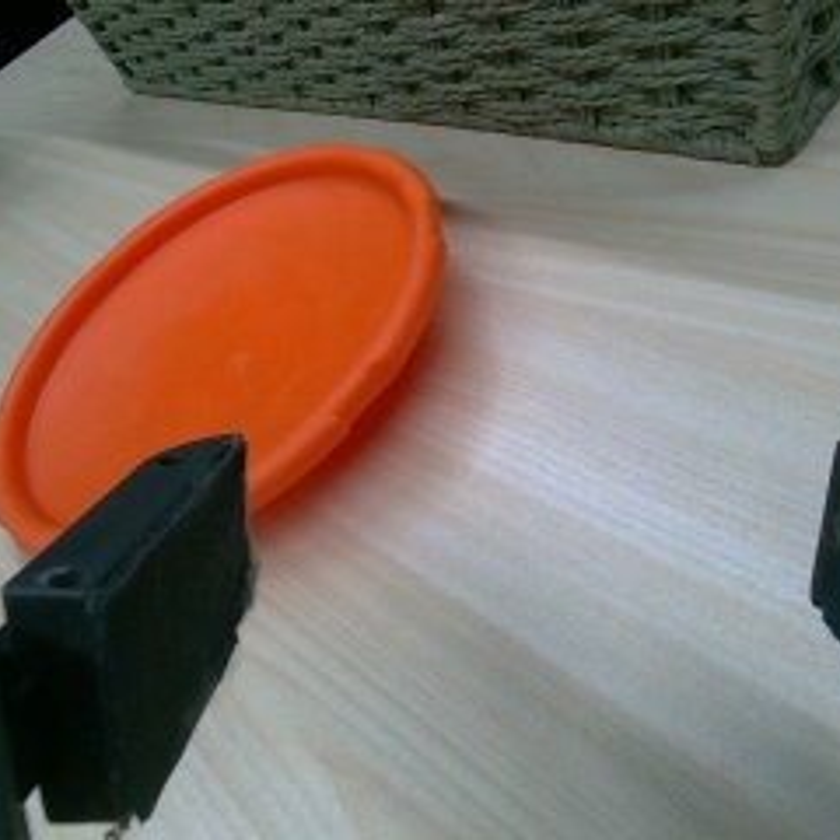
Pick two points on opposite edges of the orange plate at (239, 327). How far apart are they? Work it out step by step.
Actual span ~ 14.5 cm
Opposite edges: (23, 548), (407, 165)
Span in pixels = sqrt((407 - 23)**2 + (548 - 165)**2) = 542 px
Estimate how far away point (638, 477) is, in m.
0.16
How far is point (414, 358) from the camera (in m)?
0.21
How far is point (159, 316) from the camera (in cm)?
25.1
